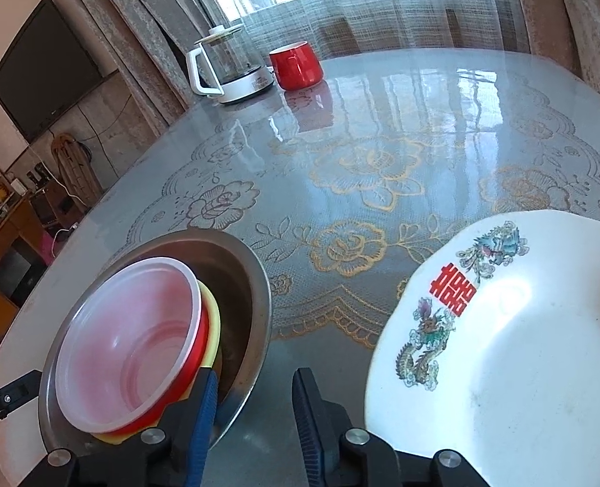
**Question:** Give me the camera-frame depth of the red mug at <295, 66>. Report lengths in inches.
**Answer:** 20 inches.

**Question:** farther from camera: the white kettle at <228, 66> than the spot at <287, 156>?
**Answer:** Yep.

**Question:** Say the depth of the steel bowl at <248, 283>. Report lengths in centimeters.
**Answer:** 16 centimeters.

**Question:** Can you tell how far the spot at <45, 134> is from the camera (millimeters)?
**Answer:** 1437 millimeters.

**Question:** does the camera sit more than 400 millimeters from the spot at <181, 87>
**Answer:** Yep.

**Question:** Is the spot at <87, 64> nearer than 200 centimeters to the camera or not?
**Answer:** Yep.

